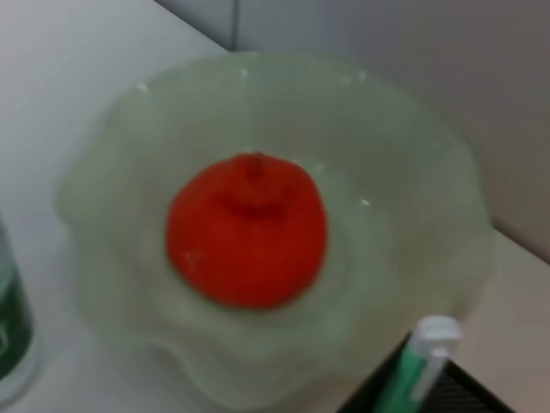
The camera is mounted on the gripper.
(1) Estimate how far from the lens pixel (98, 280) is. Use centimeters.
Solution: 35.7 centimeters.
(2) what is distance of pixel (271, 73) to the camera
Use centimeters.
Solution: 43.9 centimeters.
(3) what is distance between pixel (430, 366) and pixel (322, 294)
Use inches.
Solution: 6.0 inches.
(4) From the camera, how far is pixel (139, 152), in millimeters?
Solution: 407 millimeters.
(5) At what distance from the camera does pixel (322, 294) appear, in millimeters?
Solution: 404 millimeters.
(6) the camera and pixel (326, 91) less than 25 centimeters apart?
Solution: No.
